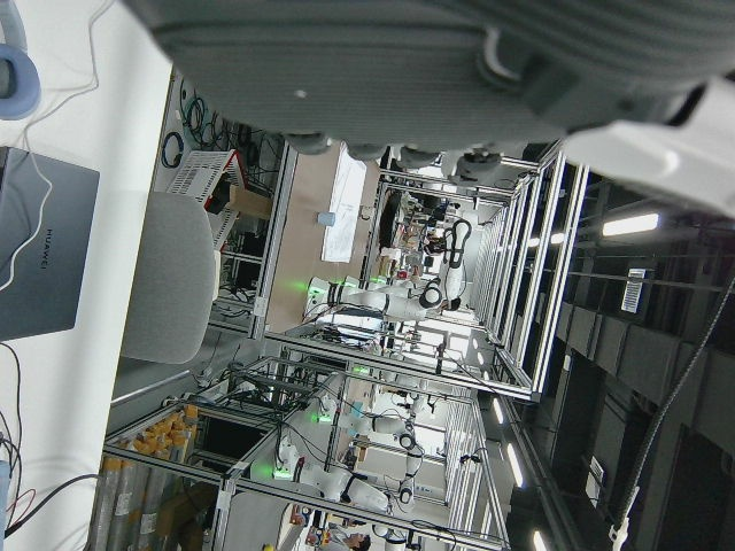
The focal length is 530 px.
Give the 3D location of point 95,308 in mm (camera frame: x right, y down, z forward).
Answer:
(-515, 66, 1000)

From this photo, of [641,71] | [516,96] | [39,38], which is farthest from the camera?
[39,38]

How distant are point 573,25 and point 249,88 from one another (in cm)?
6.3

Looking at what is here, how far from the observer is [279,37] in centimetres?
9.5

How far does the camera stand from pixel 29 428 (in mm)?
953

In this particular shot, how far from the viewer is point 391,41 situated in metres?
0.092

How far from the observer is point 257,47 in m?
0.097

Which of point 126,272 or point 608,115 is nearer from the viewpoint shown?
point 608,115

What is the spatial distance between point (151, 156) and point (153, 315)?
349mm

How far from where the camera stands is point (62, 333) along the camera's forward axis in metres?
0.964

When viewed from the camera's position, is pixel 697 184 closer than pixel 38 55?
Yes

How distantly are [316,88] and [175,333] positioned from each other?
1169 millimetres

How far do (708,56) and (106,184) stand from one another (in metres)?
1.056

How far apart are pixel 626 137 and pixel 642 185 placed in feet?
0.064

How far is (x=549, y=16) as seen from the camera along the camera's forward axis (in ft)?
0.263

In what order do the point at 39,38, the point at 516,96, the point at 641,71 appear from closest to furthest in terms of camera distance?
the point at 641,71, the point at 516,96, the point at 39,38

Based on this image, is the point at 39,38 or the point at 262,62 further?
the point at 39,38

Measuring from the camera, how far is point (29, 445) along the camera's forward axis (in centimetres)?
95.8

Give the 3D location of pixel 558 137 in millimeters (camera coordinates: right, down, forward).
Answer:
(39, -28, 110)

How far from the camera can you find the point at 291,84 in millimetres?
106

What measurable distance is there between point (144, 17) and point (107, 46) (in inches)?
39.67

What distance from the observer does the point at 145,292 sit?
115.6 cm

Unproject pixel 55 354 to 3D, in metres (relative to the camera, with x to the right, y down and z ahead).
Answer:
(-0.570, 0.147, 0.963)
